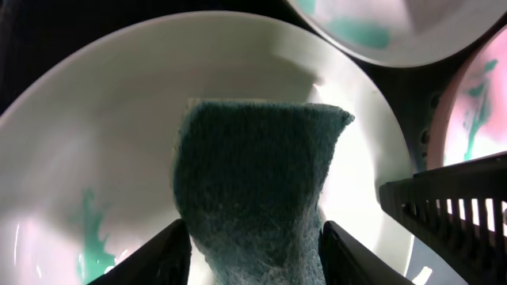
(1) the depth at the sponge near (x=253, y=182)? Use inches.
Solution: The distance from the camera to the sponge near (x=253, y=182) comes out to 3.3 inches.
(2) what correction lines the end effector up with the sponge near (x=253, y=182)? horizontal and vertical
Use inches.
Solution: Before approaching the sponge near (x=253, y=182), the arm must first move 0.0 inches to the right and 0.9 inches up.
(3) fingertips to the sponged plate near (x=103, y=142) under 2 inches?
Solution: no
